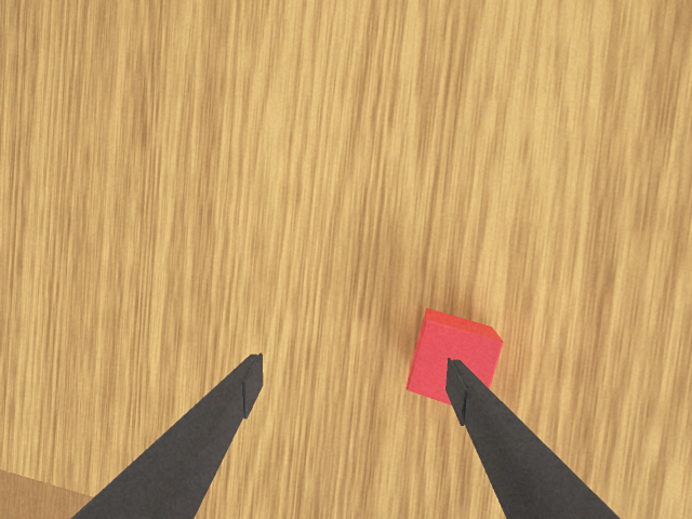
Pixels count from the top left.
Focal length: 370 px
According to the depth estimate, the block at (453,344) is 7.6 in from the camera.
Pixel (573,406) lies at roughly 8.6 in from the camera.
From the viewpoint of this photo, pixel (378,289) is 9.5 in away.
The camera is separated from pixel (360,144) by 9.5 in.
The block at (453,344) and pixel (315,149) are 5.9 in apart.
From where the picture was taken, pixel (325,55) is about 9.7 in away.
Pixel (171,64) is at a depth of 10.7 in.
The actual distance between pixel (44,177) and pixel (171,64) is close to 5.6 in.
